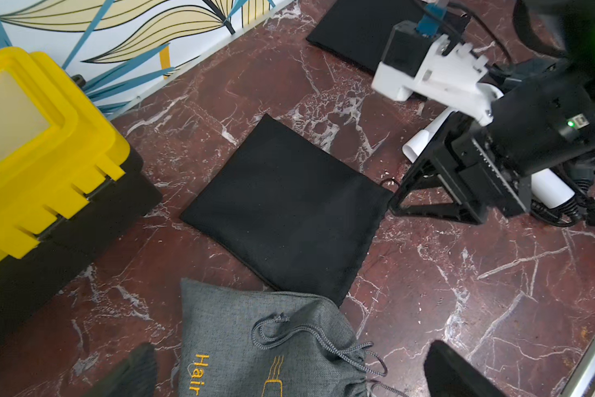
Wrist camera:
### Sweeping a ruler's edge bottom-to-top across the picture, which object does it meet first, the grey pouch at 273,370 or the black pouch at 289,209?
the grey pouch

### With one ping from a sonar on the camera, would it pick up the echo off the black pouch at 289,209 before the one off the grey pouch at 273,370?
no

